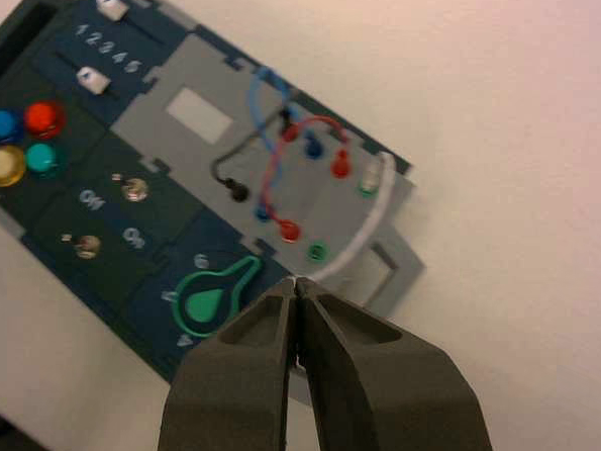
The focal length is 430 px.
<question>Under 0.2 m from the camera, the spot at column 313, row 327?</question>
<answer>yep</answer>
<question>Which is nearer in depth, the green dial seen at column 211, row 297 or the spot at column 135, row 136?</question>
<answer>The green dial seen at column 211, row 297, it seems.</answer>
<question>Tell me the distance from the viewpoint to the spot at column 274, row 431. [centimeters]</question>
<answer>Roughly 6.9 cm.</answer>
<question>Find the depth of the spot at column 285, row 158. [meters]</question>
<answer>Depth: 0.304 m.</answer>
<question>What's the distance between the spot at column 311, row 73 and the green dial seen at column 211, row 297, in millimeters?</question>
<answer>Roughly 247 mm.</answer>
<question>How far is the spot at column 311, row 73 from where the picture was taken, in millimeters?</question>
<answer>About 410 mm from the camera.</answer>
